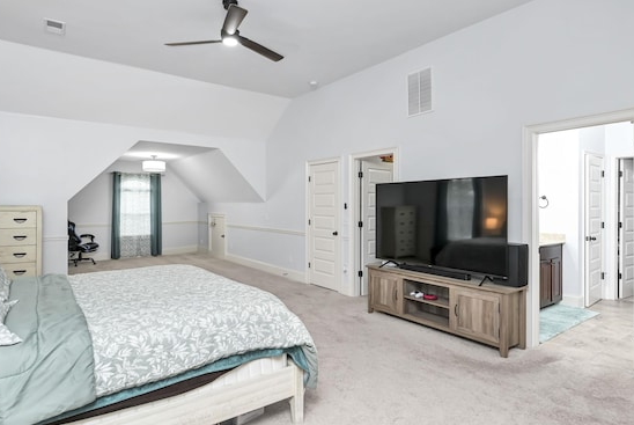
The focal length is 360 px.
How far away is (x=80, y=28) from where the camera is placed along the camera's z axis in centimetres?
350

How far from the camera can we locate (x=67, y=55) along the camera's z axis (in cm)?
411

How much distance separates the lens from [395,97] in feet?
14.7

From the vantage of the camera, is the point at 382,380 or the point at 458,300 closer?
the point at 382,380

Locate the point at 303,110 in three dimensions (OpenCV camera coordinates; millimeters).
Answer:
(-229, -1666, 5921)

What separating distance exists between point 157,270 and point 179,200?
22.0 feet

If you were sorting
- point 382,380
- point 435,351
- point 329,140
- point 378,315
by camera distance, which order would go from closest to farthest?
point 382,380, point 435,351, point 378,315, point 329,140

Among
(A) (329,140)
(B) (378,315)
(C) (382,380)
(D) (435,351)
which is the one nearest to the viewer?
(C) (382,380)

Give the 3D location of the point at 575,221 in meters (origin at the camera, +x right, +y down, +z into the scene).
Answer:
(3.27, 0.12, 4.80)

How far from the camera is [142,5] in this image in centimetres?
310

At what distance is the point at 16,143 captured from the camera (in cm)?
469

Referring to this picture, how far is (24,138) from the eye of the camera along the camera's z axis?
474 centimetres

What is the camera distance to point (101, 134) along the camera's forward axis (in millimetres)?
5308

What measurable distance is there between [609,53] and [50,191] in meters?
6.42

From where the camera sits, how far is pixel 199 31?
362cm

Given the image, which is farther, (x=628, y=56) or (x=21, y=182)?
(x=21, y=182)

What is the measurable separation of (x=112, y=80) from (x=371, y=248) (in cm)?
419

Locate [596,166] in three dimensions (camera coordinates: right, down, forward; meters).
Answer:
(3.63, -0.60, 4.94)

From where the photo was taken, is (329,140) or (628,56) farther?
(329,140)

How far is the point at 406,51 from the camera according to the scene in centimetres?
429

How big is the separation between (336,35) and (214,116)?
286 cm

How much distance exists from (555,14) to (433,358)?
307 centimetres

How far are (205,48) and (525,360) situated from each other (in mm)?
4383
